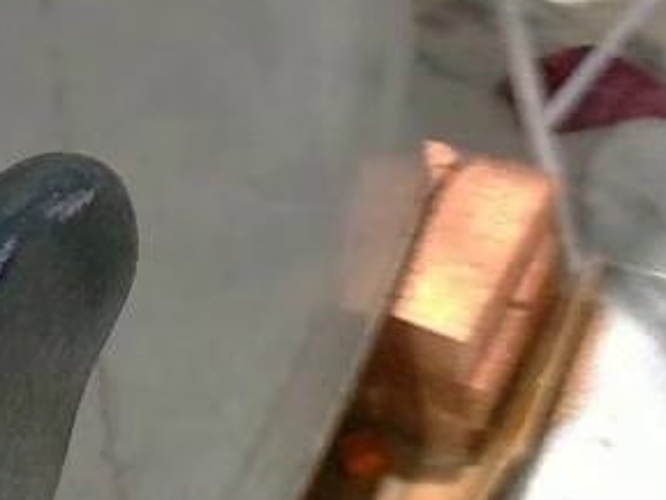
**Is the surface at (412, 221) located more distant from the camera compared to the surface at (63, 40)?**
Yes

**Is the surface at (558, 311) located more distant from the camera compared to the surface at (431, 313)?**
Yes

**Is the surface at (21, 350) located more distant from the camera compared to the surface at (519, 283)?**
No

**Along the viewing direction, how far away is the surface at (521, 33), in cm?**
~84.3 centimeters

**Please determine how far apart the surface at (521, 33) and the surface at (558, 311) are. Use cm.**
~28.4 centimeters

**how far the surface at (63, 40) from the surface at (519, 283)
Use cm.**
~58.6 centimeters

